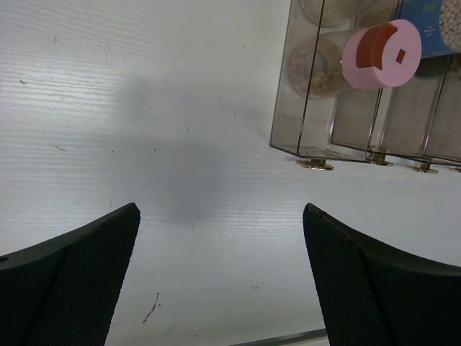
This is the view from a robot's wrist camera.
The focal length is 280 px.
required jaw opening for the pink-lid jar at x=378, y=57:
4.5 cm
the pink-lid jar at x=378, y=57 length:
9.2 cm
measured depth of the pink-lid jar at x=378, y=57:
20.2 cm
